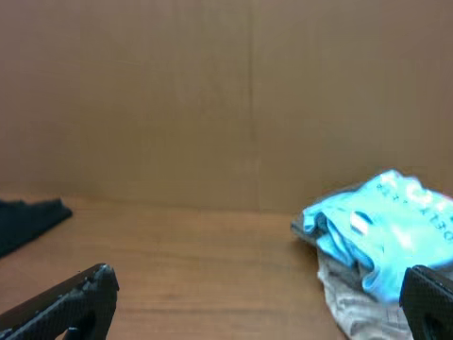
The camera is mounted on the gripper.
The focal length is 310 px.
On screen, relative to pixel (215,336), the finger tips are higher.
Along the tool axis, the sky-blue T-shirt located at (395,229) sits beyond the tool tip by 28.0 centimetres.
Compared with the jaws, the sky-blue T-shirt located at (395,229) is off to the right.
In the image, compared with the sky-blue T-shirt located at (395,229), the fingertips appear lower.
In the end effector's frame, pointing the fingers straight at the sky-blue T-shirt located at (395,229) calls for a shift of 18.9 centimetres right and 18.2 centimetres down.
